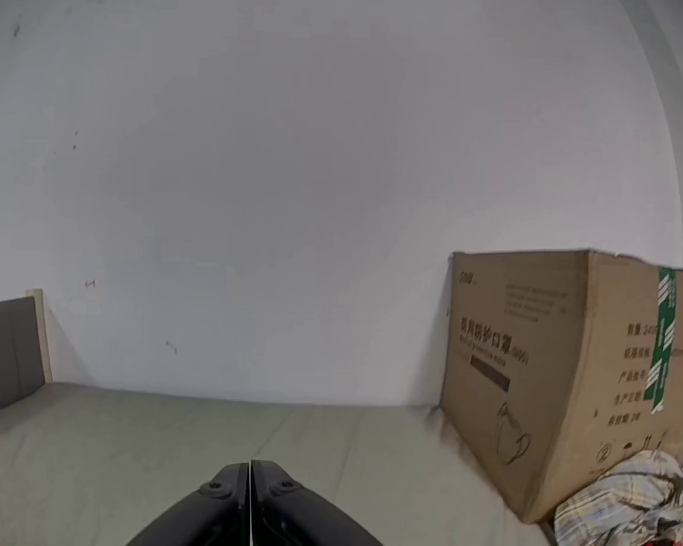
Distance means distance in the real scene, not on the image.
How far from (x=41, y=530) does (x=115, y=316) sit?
83.3 cm

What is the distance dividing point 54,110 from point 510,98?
5.828 ft

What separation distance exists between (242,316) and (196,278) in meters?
0.199

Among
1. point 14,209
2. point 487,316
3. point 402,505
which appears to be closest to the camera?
point 402,505

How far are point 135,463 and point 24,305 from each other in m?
0.833

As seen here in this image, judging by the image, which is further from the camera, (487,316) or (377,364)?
(377,364)

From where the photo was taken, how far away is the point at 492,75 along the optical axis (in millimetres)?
1075

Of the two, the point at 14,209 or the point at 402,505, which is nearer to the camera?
the point at 402,505

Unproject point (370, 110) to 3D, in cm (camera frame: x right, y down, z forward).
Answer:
(11.7, -53.4, 105.1)

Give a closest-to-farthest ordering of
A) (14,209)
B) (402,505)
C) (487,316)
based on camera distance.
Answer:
1. (402,505)
2. (487,316)
3. (14,209)

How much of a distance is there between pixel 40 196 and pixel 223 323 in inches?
37.14

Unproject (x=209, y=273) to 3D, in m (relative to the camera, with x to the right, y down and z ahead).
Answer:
(-0.422, -0.005, 1.026)

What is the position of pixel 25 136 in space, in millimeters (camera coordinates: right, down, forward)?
(-1286, -672, 936)

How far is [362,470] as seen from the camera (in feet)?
2.199

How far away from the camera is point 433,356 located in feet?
3.596

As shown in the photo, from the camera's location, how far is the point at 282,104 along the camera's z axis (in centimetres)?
102.9

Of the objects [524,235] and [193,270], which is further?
[524,235]

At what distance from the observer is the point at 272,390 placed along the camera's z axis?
105.0 centimetres

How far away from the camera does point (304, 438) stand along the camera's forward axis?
2.640ft

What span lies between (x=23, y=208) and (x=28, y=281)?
0.319 meters

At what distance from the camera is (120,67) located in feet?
3.189

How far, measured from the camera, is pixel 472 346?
2.953 feet

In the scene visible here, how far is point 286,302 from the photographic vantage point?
41.28 inches
